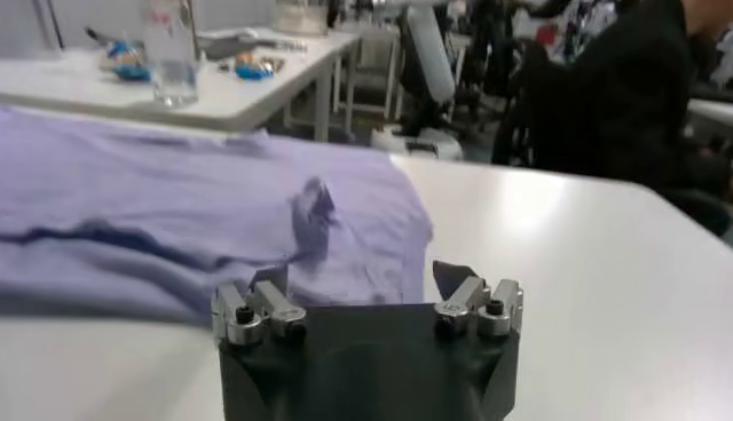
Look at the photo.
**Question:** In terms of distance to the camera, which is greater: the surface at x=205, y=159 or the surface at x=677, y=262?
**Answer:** The surface at x=205, y=159, it's more distant.

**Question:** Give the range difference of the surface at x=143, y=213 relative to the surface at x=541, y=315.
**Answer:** The surface at x=143, y=213 is 2.1 inches farther back.

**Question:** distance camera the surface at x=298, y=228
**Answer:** About 12.0 inches.

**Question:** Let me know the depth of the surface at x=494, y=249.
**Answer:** The camera is 12.9 inches from the surface at x=494, y=249.

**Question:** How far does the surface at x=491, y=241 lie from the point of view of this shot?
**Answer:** It's 13.4 inches away.

